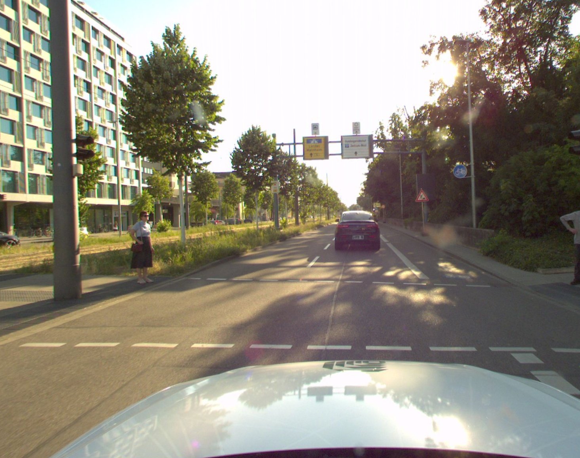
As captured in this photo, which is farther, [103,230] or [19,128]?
[103,230]

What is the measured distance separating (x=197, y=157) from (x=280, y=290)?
8035 millimetres

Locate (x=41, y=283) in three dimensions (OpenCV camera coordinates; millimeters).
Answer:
(-5604, 1213, 9948)

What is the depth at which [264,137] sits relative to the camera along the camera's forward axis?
75.1 feet

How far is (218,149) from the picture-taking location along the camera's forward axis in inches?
565

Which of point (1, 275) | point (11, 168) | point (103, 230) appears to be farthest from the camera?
point (103, 230)

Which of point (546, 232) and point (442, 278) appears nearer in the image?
point (442, 278)

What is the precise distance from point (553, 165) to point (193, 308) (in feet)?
37.0

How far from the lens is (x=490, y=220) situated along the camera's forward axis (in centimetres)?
1459

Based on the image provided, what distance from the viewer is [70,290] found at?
794 cm

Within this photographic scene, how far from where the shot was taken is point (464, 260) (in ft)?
39.2

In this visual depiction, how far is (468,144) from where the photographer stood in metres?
18.1

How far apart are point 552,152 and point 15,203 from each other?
5413cm

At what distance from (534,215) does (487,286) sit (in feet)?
15.1

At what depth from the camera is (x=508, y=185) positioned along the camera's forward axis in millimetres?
11482

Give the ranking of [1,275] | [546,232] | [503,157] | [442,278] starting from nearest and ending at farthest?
1. [442,278]
2. [546,232]
3. [1,275]
4. [503,157]

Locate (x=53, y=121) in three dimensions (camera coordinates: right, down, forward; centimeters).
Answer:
(-427, -198, 785)

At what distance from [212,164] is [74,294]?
7865 mm

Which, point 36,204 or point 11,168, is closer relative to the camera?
point 11,168

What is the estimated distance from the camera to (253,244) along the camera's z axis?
18394mm

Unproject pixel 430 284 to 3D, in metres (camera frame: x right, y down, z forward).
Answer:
(3.22, 1.24, 8.34)

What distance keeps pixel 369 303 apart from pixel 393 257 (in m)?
7.51

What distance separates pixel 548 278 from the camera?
26.7 ft
